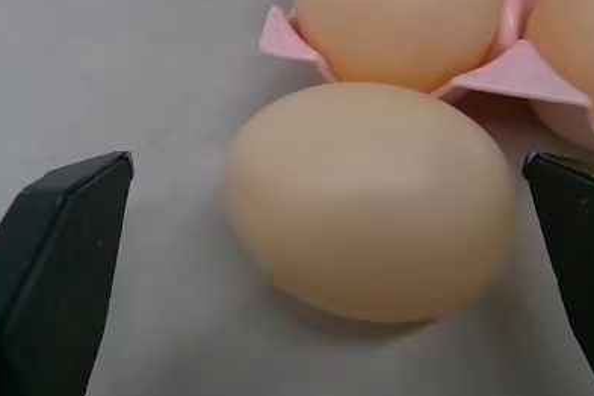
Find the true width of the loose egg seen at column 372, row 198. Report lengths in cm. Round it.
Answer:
4 centimetres
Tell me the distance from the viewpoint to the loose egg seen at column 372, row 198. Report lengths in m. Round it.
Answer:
0.08 metres
